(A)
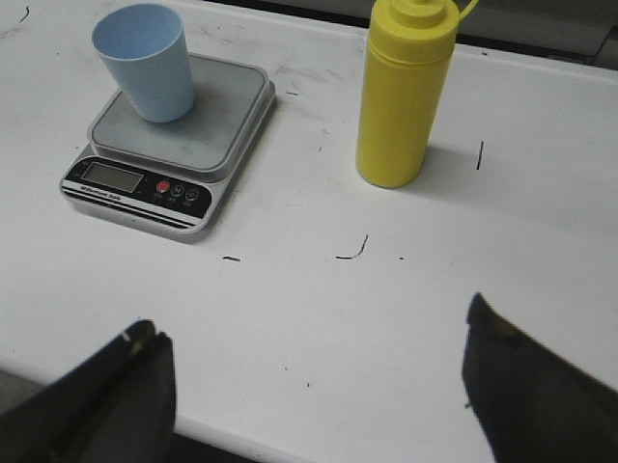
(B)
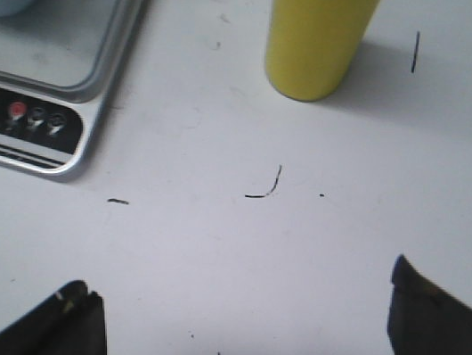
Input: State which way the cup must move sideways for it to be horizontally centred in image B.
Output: left
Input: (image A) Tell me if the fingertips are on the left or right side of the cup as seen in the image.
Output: right
